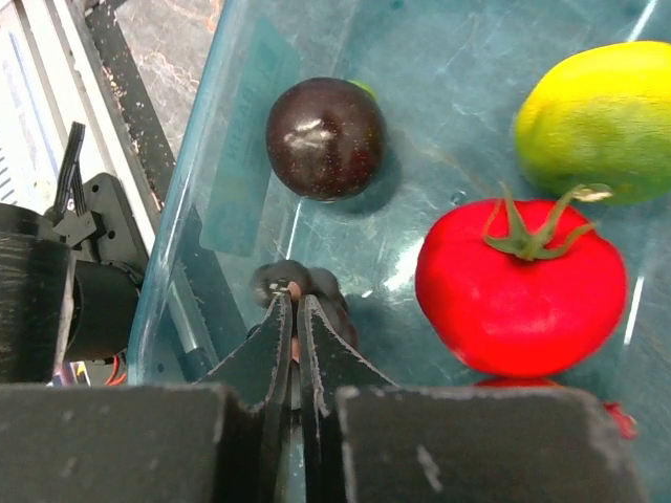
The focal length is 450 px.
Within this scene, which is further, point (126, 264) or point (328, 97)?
point (126, 264)

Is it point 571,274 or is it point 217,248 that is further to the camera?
point 217,248

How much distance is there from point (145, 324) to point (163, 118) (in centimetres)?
18.7

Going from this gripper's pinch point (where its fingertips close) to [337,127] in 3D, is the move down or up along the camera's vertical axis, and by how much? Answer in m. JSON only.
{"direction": "up", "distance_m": 0.079}

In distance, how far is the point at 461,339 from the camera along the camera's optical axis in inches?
7.50

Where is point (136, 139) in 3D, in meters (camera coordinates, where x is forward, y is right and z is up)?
(0.336, -0.153, 0.086)

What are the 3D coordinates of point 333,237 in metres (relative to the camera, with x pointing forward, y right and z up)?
(0.277, -0.002, 0.009)

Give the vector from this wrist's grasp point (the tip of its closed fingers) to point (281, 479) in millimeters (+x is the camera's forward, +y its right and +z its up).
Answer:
(-86, 5, -14)

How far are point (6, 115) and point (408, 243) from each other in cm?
35.3

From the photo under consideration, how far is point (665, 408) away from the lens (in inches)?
8.78

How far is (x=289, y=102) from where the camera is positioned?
228 mm

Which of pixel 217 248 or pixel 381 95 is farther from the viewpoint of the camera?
pixel 381 95

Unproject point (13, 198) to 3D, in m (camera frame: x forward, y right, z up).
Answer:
(0.345, -0.261, 0.043)

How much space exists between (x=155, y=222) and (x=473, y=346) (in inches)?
9.19

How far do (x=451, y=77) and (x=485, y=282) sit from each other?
14.7 cm

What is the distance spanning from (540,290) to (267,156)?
159 mm

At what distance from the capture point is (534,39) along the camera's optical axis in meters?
0.26

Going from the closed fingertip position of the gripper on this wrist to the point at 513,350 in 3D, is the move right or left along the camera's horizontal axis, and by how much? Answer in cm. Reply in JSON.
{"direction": "right", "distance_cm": 8.2}

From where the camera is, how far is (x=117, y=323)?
0.26 m

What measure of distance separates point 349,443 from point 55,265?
20.7 centimetres

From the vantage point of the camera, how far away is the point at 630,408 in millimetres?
226

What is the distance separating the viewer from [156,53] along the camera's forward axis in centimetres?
33.6

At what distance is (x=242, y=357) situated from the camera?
0.09 m

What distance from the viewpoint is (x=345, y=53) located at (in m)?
0.29

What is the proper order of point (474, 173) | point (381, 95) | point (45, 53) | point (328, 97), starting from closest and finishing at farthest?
point (328, 97)
point (474, 173)
point (381, 95)
point (45, 53)

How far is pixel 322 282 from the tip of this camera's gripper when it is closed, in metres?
0.03

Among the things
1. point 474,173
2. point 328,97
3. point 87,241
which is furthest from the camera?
point 87,241
